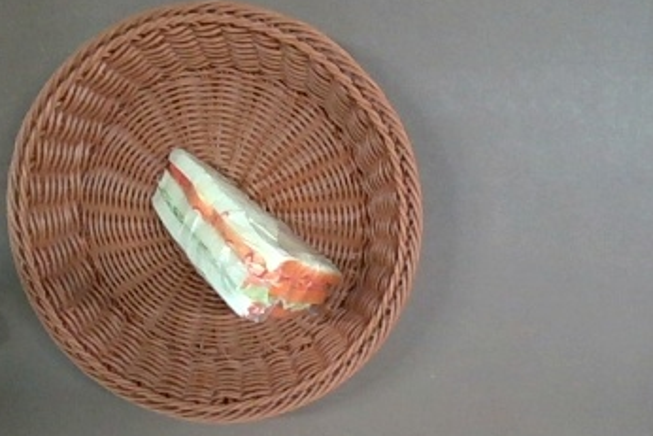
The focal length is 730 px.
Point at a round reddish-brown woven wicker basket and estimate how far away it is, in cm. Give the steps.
Pixel: (236, 83)
Edge pixels: (214, 2), (214, 419)
Apparent size = 419 - 2 = 417 px
True size ≈ 28.9 cm
Distance = focal length × true size / apparent size = 730 × 28.9 / 417 = 50.6 cm
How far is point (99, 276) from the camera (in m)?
0.563
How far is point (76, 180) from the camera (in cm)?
54.4
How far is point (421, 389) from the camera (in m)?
0.593
